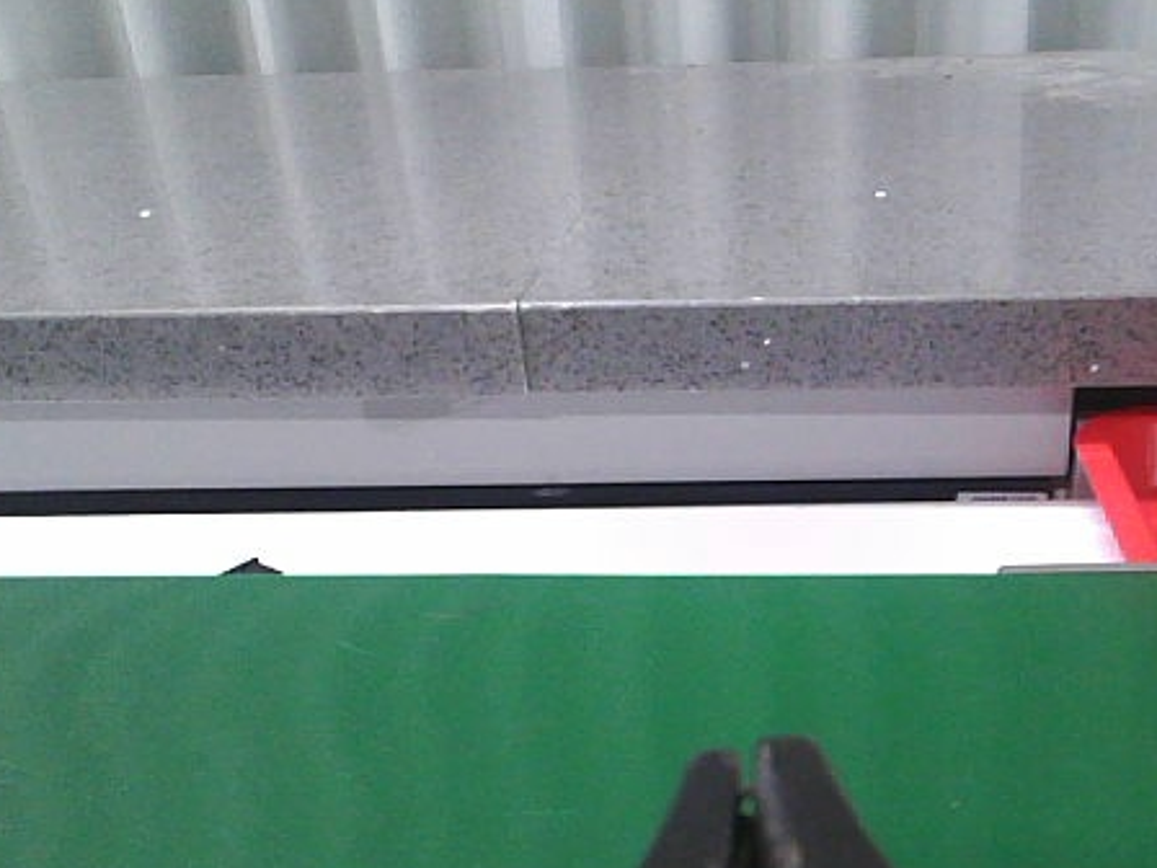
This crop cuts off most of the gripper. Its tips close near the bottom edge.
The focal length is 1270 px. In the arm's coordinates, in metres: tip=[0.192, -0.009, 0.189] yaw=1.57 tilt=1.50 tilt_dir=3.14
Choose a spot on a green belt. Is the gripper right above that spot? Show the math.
Green belt: at (572, 763)
Where the gripper would land: below the image
Gap right in the image ~ -0.046 m
Gap up in the image ~ 0.149 m
Image right, in the arm's axes = (cos(yaw), sin(yaw)) = (cos(1.57), sin(1.57)) = (0.001, 1.000)
Image up, in the arm's axes = (-sin(yaw), cos(yaw)) = (-1.000, 0.001)
Move = gap right * image right + gap up * image up = -0.046 * (0.001, 1.000) + 0.149 * (-1.000, 0.001) = (-0.149, -0.046) m
Goal = tip + move = (0.192, -0.009) + (-0.149, -0.046) = (0.043, -0.055) m
Length of the move = sqrt((-0.149)**2 + (-0.046)**2) = 0.156 m
Lined up (within 0.02 m)? 0.156 >= 0.02, so no
